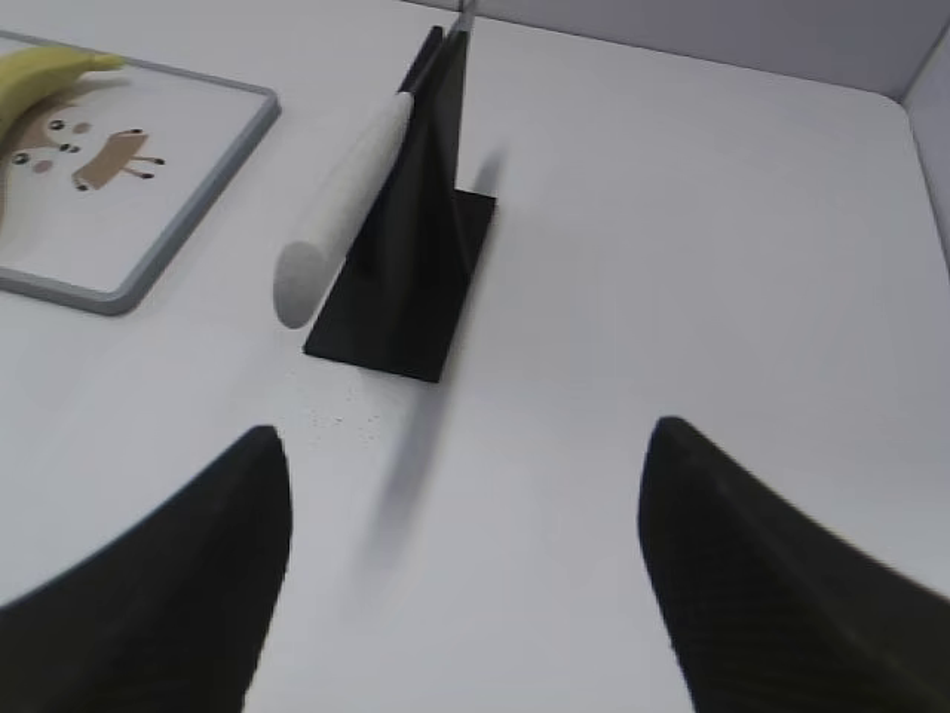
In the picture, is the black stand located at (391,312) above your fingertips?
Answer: yes
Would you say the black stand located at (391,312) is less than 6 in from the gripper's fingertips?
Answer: no
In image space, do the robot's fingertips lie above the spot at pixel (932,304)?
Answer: no
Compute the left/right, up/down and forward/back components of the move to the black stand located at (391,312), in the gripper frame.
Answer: 1.5 in to the left; 3.0 in down; 9.9 in forward
